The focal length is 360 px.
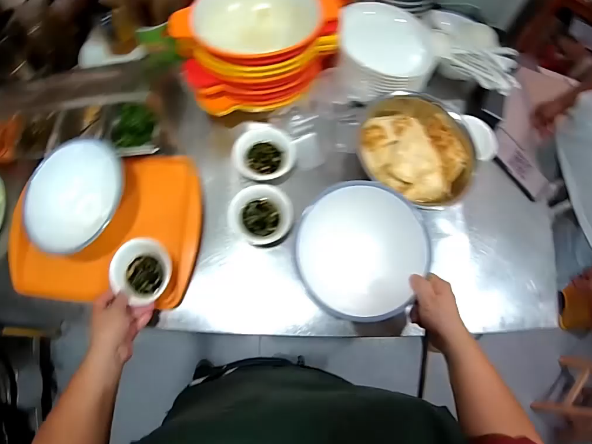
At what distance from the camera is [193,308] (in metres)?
1.863

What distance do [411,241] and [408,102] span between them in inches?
11.75

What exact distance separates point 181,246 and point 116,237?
137 mm

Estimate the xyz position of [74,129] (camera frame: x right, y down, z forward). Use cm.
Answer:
(-43.5, -19.1, 60.3)

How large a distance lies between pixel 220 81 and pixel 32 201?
0.369 meters

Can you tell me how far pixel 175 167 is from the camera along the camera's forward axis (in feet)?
1.917

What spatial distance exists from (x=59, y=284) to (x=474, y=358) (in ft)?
2.296

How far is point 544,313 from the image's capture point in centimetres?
56.2

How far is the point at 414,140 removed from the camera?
0.562 meters

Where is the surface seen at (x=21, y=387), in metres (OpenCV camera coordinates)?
(-0.917, 0.524, 0.847)

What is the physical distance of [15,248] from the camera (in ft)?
1.715

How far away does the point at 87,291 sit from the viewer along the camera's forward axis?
0.582 m

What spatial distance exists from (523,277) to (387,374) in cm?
81.8

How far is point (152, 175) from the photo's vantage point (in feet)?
1.922

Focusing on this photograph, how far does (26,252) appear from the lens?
0.535 m

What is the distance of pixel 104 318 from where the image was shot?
1.403 ft

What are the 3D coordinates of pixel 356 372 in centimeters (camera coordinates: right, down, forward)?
(22.1, 54.2, 122.1)
